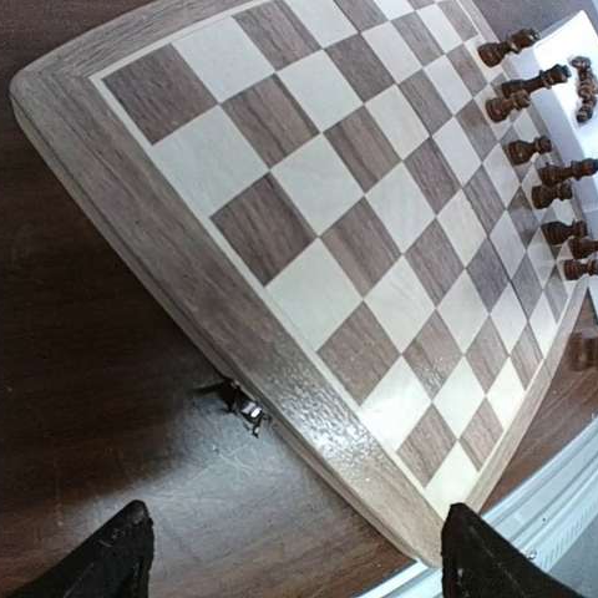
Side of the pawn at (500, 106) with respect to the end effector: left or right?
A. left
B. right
B
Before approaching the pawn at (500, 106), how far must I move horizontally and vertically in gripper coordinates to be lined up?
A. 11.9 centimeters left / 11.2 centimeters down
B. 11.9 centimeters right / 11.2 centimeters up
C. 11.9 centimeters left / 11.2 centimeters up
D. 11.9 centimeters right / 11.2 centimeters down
B
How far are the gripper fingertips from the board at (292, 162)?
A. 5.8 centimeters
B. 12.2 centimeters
B
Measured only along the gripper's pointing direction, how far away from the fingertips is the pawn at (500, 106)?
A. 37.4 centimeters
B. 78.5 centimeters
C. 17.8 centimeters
C
